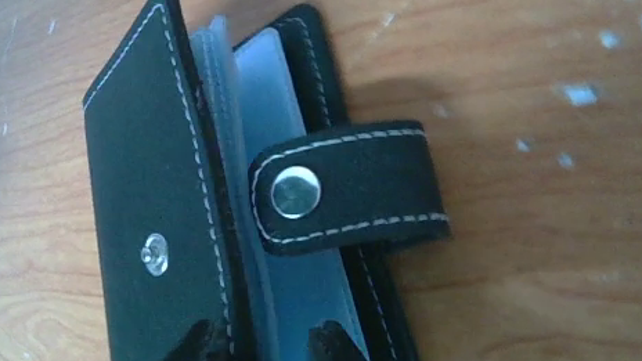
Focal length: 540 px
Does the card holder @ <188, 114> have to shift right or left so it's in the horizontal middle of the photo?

right

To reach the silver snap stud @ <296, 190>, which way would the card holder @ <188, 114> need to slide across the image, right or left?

right

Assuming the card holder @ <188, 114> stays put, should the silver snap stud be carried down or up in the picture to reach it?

up

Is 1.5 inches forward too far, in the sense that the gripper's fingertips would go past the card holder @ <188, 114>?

Yep

